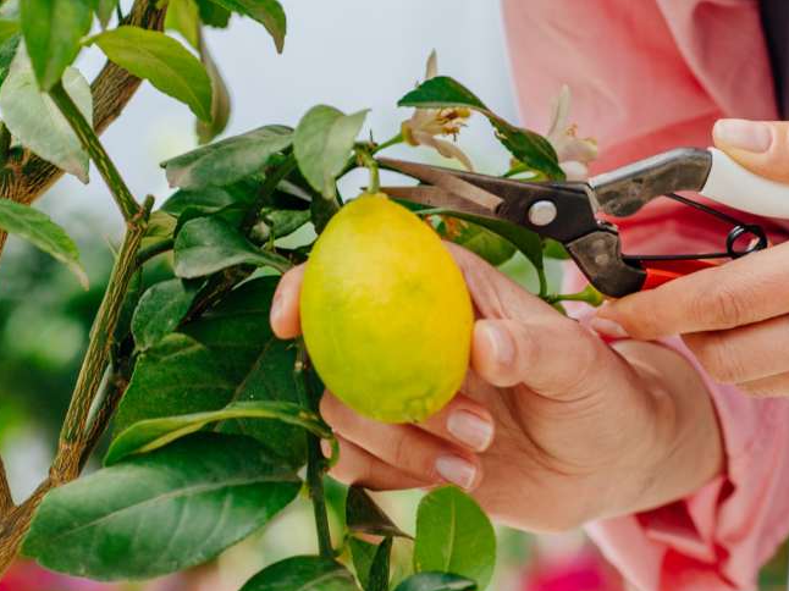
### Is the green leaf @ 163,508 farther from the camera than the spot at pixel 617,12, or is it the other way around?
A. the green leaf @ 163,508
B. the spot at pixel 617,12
B

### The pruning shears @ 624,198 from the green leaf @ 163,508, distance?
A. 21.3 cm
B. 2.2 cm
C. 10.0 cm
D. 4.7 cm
A

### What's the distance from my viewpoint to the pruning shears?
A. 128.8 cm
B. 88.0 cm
B

